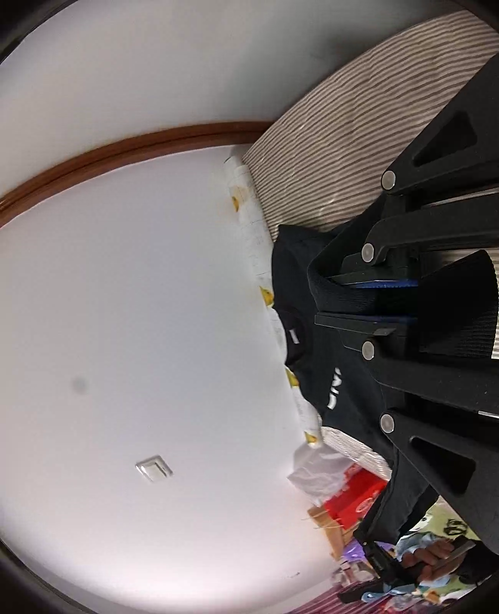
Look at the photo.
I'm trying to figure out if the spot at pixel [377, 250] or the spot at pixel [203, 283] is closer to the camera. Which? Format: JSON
{"estimate": "spot at pixel [377, 250]"}
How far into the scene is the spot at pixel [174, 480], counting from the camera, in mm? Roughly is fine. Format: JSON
{"estimate_mm": 536}
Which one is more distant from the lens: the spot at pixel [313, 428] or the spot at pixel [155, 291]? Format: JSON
{"estimate": "spot at pixel [313, 428]"}
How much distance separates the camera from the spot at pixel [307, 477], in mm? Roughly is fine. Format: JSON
{"estimate_mm": 645}
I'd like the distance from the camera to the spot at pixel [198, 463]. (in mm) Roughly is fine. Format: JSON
{"estimate_mm": 570}
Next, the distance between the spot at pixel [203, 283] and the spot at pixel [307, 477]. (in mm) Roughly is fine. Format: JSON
{"estimate_mm": 707}
